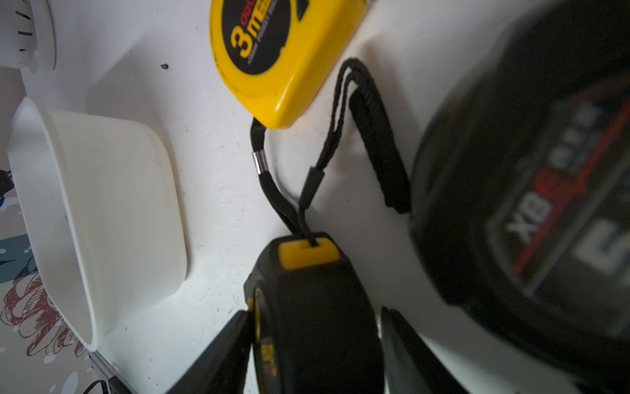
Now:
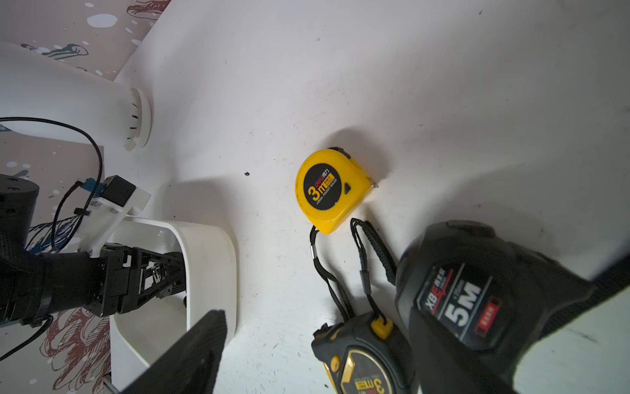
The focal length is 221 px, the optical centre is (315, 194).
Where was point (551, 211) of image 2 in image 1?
out of view
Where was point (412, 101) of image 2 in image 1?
out of view
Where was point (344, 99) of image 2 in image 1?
out of view
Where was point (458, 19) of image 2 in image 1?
out of view
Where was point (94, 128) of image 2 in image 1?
out of view
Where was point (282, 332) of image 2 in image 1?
[236, 294]
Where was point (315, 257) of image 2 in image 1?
[263, 172]
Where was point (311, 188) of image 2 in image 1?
[236, 31]
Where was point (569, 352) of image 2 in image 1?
out of view
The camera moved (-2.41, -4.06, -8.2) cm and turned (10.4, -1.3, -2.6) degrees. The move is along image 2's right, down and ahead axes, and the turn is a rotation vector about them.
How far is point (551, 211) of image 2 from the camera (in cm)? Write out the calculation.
In image 1: out of view, so can't triangulate
Depth ≈ 12.3 cm
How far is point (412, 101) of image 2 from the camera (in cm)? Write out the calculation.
In image 1: out of view, so can't triangulate
Depth ≈ 16.3 cm
